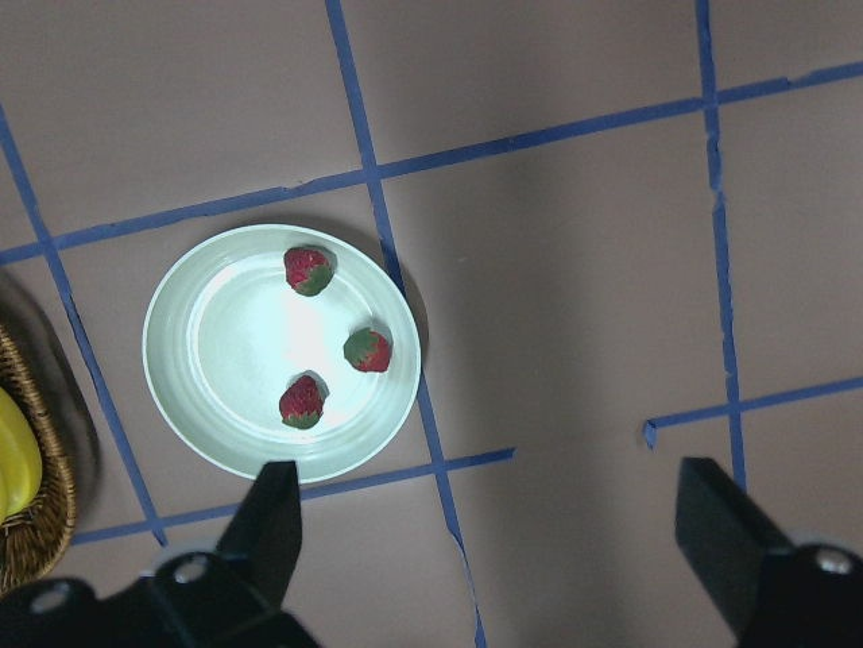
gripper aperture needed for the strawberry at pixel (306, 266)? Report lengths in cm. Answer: 3.6 cm.
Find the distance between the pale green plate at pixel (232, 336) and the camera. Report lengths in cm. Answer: 46.0 cm.
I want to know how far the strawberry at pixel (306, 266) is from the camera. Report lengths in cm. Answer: 42.3 cm.
